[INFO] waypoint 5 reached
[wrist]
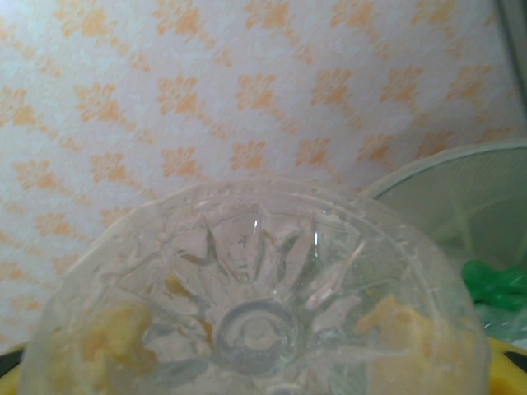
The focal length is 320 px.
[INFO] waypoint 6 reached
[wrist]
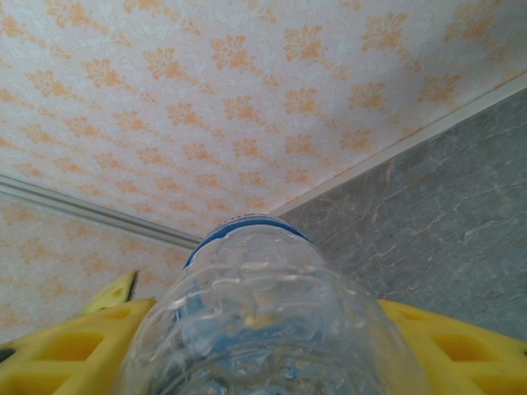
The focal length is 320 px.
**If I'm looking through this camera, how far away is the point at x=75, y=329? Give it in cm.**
Roughly 7.2cm.

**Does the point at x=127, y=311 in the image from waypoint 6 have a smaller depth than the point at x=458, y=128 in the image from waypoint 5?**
Yes.

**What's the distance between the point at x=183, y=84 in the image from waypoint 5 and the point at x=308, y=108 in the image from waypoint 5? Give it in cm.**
Roughly 15.8cm.

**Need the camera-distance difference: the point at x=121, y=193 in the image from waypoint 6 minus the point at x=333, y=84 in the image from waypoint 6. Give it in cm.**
Roughly 29.1cm.

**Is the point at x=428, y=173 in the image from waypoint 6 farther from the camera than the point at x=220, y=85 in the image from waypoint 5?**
Yes.

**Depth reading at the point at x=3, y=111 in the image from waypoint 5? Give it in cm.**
Roughly 36.4cm.

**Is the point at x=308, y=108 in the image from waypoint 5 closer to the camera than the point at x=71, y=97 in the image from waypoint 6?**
Yes.

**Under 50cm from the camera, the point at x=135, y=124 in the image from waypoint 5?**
Yes.

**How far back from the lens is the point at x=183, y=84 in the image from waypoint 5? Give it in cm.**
Roughly 37.5cm.

